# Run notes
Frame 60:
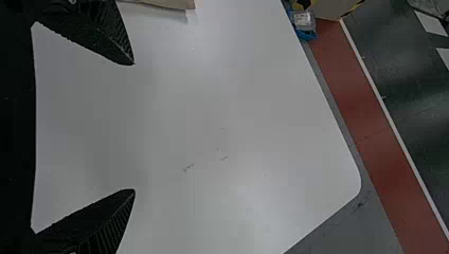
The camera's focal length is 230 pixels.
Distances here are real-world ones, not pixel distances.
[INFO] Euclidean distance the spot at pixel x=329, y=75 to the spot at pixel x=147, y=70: 2184mm
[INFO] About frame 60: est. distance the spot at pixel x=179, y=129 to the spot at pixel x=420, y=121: 3638mm
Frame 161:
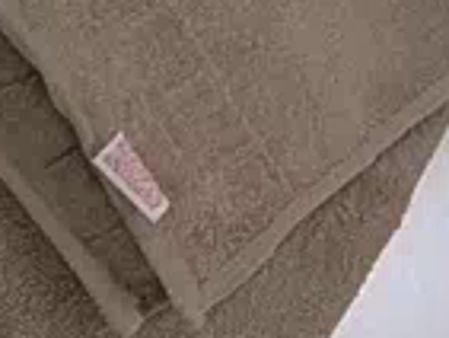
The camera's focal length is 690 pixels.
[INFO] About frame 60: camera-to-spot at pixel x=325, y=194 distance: 359mm
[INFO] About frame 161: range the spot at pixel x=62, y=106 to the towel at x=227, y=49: 75mm
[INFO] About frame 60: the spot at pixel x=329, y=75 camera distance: 2143mm
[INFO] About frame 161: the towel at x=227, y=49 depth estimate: 255mm
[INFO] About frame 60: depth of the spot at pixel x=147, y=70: 270mm
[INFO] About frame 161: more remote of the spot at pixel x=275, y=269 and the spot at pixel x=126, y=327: The spot at pixel x=275, y=269
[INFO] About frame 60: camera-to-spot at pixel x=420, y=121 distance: 2897mm
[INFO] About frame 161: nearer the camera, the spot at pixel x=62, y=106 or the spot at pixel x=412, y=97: The spot at pixel x=62, y=106
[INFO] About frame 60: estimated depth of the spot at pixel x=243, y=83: 345mm
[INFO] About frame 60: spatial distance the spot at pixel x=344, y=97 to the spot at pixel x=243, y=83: 2094mm
